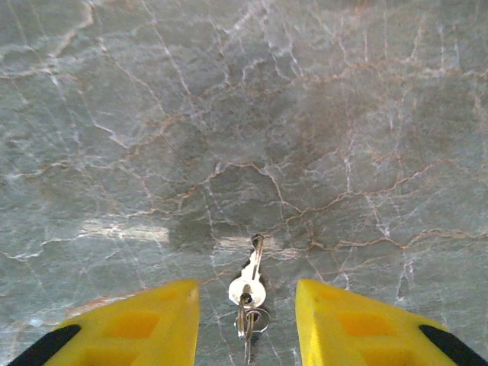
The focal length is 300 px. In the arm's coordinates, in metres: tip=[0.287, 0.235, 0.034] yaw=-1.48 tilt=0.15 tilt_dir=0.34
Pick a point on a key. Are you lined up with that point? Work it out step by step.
Key: pixel (248, 289)
Going straight down, the gripper lands at: (249, 261)
Gap right in the image ≈ 0.000 m
Gap up in the image ≈ -0.012 m
Image right, in the arm's axes = (cos(yaw), sin(yaw)) = (cos(-1.48), sin(-1.48)) = (0.091, -0.996)
Image up, in the arm's axes = (-sin(yaw), cos(yaw)) = (0.996, 0.091)
Move = gap right × image right + gap up × image up = 0.000 × (0.091, -0.996) + (-0.012) × (0.996, 0.091) = (-0.012, -0.001) m
Goal = tip + move = (0.287, 0.235) + (-0.012, -0.001) = (0.275, 0.234) m
Length of the move = √((-0.012)² + (-0.001)²) = 0.012 m
Lined up (within 0.02 m)? 0.012 < 0.02, so yes
